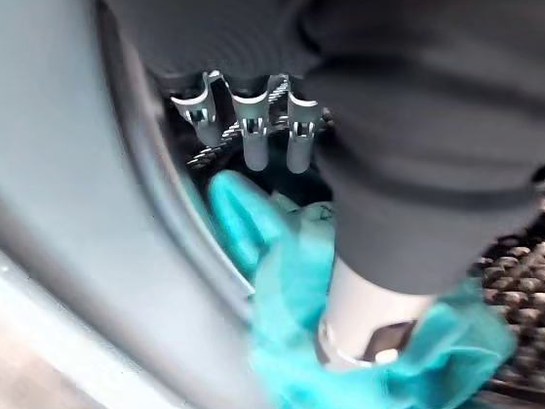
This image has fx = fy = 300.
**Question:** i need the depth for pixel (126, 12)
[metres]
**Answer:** 0.068

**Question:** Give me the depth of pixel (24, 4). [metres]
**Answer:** 0.142

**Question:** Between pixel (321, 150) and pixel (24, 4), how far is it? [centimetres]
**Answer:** 15.8

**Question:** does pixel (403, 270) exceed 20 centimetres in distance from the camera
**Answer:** No.

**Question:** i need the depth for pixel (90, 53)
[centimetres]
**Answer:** 16.2

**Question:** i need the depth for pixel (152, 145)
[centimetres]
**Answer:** 17.3

